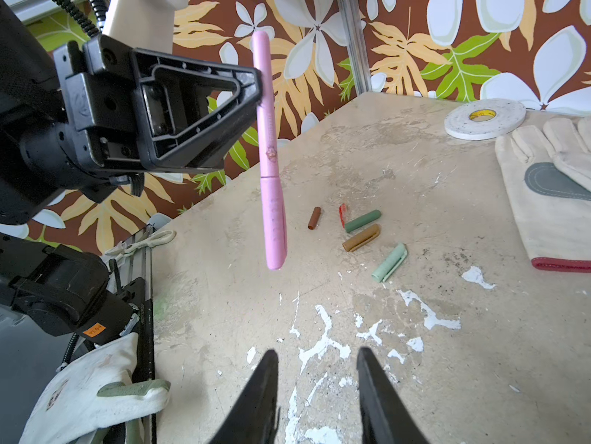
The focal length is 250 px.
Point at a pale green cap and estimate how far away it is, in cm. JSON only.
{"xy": [390, 261], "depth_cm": 30.9}
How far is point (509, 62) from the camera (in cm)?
45.3
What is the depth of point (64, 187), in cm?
20.1
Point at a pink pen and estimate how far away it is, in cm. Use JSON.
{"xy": [268, 126], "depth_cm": 15.4}
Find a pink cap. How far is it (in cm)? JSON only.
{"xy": [274, 222], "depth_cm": 16.2}
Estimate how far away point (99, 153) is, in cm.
14.2
